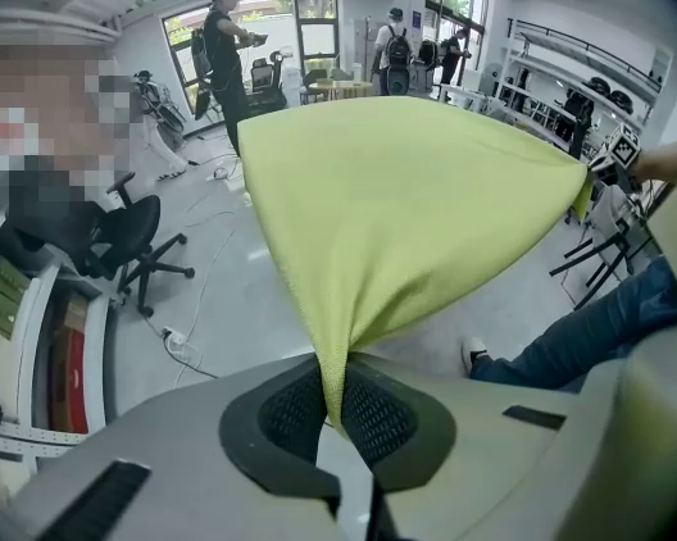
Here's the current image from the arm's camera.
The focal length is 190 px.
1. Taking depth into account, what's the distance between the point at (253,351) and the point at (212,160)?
approx 3.20 m
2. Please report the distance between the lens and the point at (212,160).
It's roughly 2.63 m from the lens.
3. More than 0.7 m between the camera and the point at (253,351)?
Yes
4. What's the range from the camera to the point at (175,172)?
Estimated at 2.48 m.
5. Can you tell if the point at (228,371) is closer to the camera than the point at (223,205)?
Yes
